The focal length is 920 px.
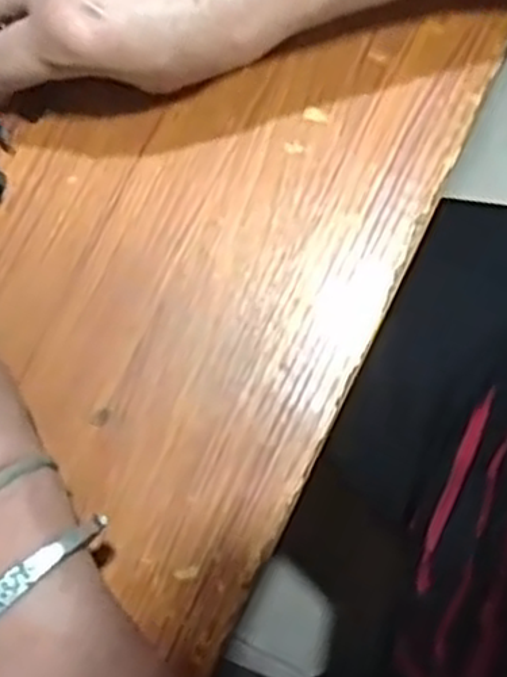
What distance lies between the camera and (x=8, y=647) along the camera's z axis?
295 millimetres

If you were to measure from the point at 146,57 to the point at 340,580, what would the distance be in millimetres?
700

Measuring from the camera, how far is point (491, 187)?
3.281ft

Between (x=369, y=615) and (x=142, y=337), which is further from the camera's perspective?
(x=369, y=615)

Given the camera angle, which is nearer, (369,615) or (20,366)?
(20,366)

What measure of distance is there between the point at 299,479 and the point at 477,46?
201 mm

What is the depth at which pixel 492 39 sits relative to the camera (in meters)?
0.397

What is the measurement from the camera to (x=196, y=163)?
0.396 metres

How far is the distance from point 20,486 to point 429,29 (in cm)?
25.8

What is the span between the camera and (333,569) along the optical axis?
0.933 metres

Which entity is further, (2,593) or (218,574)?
(218,574)

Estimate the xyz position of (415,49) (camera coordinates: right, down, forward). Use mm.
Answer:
(71, -126, 400)

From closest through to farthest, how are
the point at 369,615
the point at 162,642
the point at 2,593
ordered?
the point at 2,593
the point at 162,642
the point at 369,615

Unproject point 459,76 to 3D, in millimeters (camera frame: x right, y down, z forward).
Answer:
(89, -113, 398)

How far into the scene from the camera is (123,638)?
307mm

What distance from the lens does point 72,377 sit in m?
0.388

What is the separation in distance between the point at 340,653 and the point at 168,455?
23.83 inches

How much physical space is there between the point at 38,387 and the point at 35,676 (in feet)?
0.425

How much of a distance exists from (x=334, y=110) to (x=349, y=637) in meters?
0.650

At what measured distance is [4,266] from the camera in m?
0.397

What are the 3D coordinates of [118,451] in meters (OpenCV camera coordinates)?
(-0.055, 0.046, 0.378)

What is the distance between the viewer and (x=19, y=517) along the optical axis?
305 mm

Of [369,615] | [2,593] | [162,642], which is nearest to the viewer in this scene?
[2,593]
